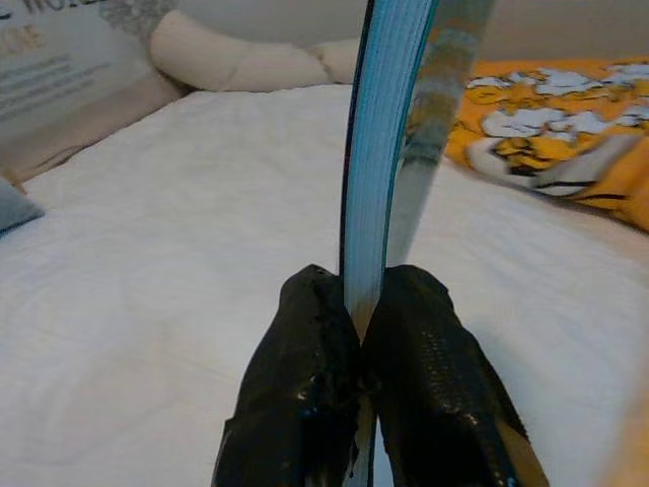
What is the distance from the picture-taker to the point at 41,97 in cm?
82.6

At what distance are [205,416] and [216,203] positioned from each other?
1.123 feet

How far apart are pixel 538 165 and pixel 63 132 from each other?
89.8 cm

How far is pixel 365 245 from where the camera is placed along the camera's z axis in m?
0.075

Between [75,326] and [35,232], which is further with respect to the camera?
[35,232]

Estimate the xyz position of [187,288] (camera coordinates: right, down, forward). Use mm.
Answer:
(-141, 49, 424)

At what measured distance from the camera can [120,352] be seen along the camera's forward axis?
0.358 metres

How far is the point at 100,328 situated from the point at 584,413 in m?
0.400

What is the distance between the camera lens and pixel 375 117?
0.067m

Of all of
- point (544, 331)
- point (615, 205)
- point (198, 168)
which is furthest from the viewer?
point (198, 168)

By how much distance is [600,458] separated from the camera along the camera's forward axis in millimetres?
245

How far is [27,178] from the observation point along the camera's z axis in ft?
2.520

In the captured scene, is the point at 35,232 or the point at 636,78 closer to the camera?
the point at 35,232

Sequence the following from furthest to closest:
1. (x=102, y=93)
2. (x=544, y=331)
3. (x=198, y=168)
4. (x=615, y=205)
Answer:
(x=102, y=93), (x=198, y=168), (x=615, y=205), (x=544, y=331)

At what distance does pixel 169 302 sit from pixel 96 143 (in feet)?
2.098

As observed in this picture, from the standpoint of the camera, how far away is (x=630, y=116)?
2.169 ft

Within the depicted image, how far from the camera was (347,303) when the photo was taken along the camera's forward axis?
0.080 metres

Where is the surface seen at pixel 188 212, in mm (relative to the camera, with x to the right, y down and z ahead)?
(-187, -40, 567)

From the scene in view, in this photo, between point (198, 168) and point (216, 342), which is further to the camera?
point (198, 168)

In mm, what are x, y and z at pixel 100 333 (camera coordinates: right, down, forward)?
(-206, 85, 379)

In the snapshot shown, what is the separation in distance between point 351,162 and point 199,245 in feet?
1.474

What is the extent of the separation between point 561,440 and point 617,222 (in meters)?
0.293

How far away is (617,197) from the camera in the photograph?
430 mm
